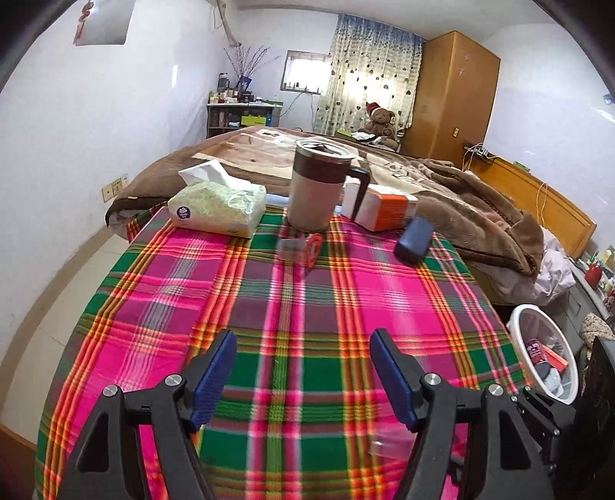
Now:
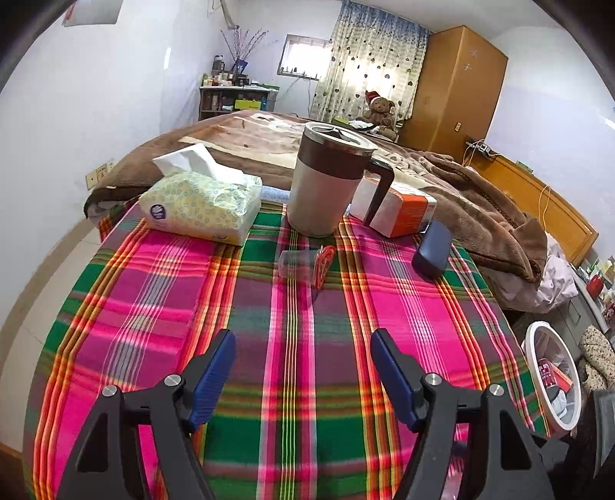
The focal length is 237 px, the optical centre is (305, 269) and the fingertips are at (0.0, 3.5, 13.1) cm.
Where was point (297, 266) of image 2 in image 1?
[293, 251]
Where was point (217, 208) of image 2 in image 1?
[231, 208]
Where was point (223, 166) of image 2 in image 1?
[234, 178]
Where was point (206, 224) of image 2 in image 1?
[222, 221]
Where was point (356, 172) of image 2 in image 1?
[340, 178]
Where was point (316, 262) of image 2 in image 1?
[306, 246]
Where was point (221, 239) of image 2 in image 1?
[234, 232]
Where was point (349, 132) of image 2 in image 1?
[334, 146]
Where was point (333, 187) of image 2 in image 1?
[321, 191]
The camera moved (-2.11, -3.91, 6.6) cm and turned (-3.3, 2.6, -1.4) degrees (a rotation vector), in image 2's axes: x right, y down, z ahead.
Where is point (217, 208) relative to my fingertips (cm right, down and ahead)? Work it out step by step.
In image 1: (231, 208)
Lens distortion: small
With the camera's turn undone = (231, 208) rotated by (3.3, -2.6, 1.4) degrees = (219, 190)
Parallax in y = 190 - 208 = -18 px
Pixels from centre = 190 - 269 = -79 px
Depth = (focal length * move down - pixels from centre * move ahead) / parallax = (237 * (-3.91) - (-79) * 6.6) / (-18) = (-926.67 - (-521.4)) / (-18) = -405.27 / (-18) = 22.5 cm
Right of the camera ≈ -9.0 cm
Down from the camera ≈ -6.3 cm
From the fingertips = (right, down, depth) - fingertips = (-9.0, -6.3, 22.5) - (0.0, 3.5, 13.1) = (-9.0, -9.8, 9.4) cm
Between the fingers? no
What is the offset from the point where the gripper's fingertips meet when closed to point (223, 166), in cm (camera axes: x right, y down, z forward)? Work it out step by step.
In image 1: (234, 178)
Lens distortion: too large to triangulate
Estimated depth ≈ 27.8 cm
Right of the camera ≈ -10.8 cm
Down from the camera ≈ -13.6 cm
From the fingertips = (right, down, depth) - fingertips = (-10.8, -13.6, 27.8) - (0.0, 3.5, 13.1) = (-10.8, -17.1, 14.7) cm
Between the fingers? no
